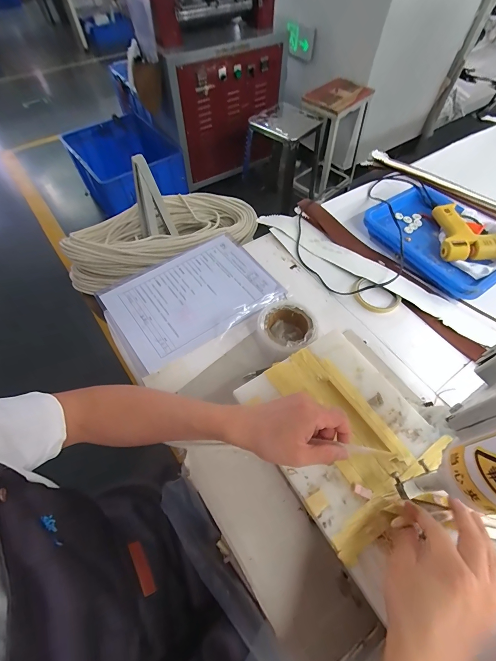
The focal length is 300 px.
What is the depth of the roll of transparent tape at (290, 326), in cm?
51.9
